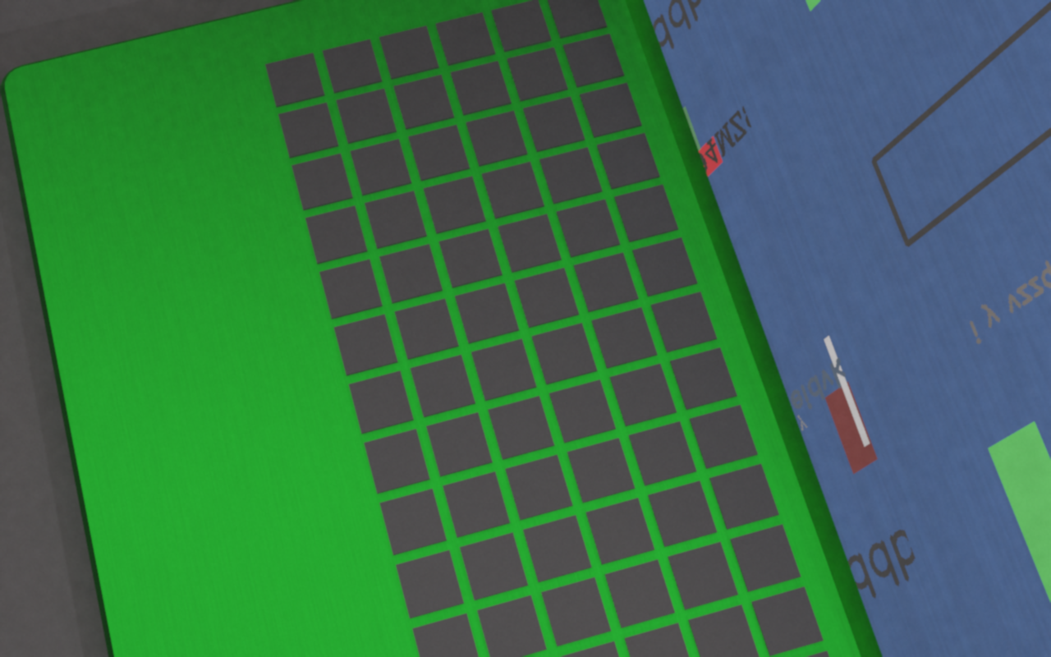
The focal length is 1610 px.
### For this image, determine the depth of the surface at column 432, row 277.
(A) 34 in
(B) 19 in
(B) 19 in

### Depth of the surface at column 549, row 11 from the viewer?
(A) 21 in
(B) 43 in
(A) 21 in

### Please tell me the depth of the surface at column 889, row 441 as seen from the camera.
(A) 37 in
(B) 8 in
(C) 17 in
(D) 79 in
(C) 17 in

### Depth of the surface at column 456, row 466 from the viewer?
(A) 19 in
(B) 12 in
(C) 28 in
(A) 19 in

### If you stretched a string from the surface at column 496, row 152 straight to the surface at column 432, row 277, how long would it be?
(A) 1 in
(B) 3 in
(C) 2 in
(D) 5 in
(C) 2 in

